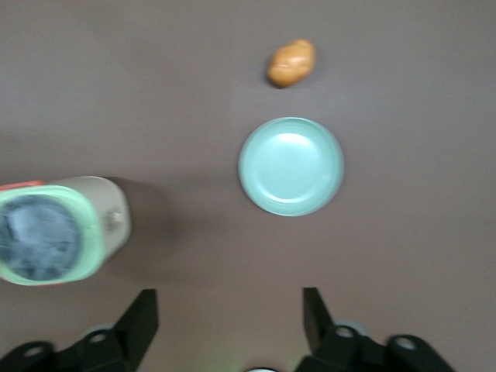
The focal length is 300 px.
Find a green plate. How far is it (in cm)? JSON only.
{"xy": [291, 167], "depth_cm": 61.3}
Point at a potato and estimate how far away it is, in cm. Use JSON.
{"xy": [293, 62], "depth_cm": 53.5}
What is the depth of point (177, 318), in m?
0.679
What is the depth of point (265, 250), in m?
0.652
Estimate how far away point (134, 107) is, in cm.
60.0
